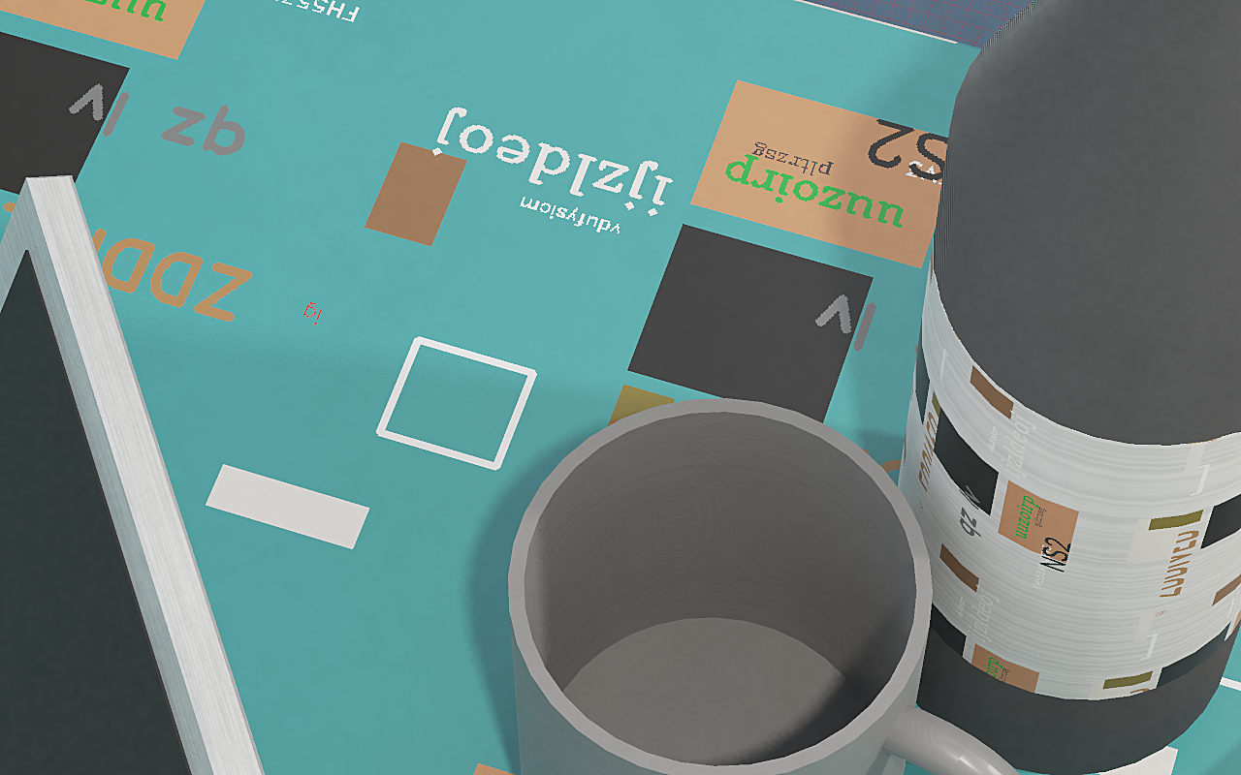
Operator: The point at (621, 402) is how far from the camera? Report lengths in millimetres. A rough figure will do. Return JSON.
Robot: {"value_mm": 795}
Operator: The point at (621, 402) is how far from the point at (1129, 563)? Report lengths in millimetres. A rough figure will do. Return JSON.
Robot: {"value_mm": 167}
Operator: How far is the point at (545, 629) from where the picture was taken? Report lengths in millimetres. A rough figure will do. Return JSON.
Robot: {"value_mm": 716}
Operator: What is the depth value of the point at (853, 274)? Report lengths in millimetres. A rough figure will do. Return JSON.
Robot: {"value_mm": 811}
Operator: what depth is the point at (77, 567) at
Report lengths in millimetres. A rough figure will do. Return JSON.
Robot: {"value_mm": 579}
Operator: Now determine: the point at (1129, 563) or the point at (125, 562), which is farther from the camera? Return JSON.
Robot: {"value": "point at (1129, 563)"}
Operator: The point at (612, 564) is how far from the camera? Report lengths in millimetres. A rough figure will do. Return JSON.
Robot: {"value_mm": 727}
